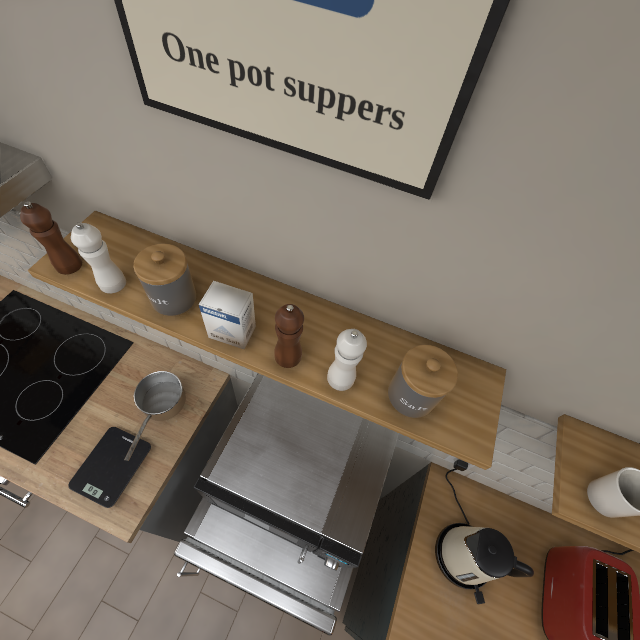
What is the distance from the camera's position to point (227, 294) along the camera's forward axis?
0.73 m

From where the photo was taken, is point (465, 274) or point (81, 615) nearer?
point (465, 274)

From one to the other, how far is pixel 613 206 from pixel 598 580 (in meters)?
1.16

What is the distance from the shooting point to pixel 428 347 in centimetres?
70.2

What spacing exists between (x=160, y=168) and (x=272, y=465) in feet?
2.69

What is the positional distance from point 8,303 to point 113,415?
2.304 feet

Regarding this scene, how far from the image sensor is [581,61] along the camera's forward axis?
402 mm

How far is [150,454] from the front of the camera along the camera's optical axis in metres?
1.33

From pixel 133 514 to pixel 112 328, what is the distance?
28.37 inches

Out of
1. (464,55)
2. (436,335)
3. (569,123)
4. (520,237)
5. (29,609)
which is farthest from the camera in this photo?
(29,609)

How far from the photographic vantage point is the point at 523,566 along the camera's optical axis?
1071 mm

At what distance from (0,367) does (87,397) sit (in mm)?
358

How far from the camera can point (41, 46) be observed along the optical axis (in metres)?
0.66

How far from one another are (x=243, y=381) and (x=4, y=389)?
842 millimetres

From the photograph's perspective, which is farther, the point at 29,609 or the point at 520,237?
the point at 29,609

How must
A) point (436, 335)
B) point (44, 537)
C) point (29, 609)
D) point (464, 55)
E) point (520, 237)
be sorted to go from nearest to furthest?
1. point (464, 55)
2. point (520, 237)
3. point (436, 335)
4. point (29, 609)
5. point (44, 537)

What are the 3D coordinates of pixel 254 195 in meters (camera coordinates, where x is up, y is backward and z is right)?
(0.233, -0.731, -0.123)

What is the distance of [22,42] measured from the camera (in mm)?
664

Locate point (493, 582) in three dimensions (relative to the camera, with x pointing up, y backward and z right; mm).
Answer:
(-822, -1223, 543)

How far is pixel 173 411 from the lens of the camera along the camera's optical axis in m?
1.37

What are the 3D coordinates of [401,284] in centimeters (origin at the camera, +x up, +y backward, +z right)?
(6.9, -76.3, 15.9)

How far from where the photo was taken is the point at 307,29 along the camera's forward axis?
46.0cm

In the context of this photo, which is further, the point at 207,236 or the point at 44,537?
the point at 44,537
